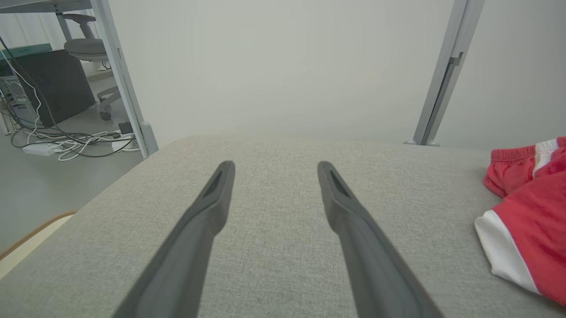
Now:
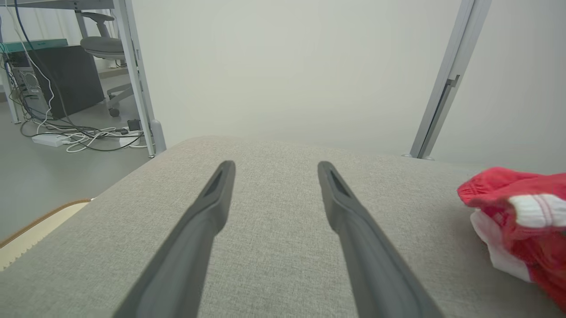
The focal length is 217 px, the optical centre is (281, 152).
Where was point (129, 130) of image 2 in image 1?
[121, 133]
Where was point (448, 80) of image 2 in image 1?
[451, 59]
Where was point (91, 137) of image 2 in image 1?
[82, 143]
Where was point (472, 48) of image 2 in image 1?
[476, 22]
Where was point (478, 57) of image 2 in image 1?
[482, 31]
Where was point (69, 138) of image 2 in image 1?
[60, 146]
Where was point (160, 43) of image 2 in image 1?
[141, 39]
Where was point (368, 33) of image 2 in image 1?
[362, 13]
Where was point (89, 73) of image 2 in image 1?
[77, 78]
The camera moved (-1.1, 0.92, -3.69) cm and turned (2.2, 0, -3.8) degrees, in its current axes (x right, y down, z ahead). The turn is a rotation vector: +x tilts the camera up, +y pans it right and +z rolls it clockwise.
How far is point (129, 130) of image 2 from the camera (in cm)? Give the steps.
Match in image 1: (121, 133)
Lens distortion: small
Without the rotation = (121, 133) rotated by (-2.2, 0, 3.8) degrees = (123, 131)
Parallax in x = 123 - 129 = -6 px, too small to triangulate
Depth by eye ~ 133.1 cm
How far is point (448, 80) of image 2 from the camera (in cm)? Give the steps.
Match in image 1: (451, 59)
Lens distortion: small
Without the rotation = (451, 59) rotated by (-2.2, 0, 3.8) degrees = (454, 80)
Parallax in x = 454 - 448 = 6 px, too small to triangulate
Depth by eye ~ 61.6 cm
